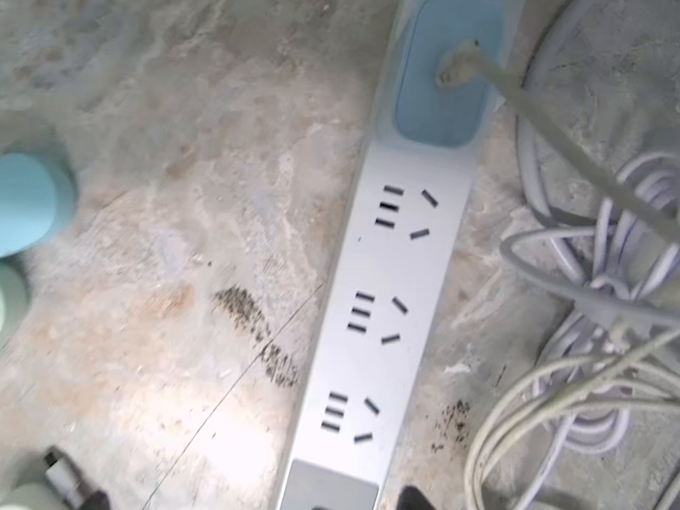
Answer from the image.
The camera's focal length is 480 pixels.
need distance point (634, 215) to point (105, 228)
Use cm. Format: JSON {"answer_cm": 23.9}
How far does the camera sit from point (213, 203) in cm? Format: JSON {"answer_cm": 21.9}
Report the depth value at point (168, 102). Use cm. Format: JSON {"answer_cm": 21.2}
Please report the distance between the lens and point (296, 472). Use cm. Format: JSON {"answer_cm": 20.9}
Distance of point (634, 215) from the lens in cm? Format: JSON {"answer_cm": 23.8}
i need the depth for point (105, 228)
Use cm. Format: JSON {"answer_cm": 21.6}
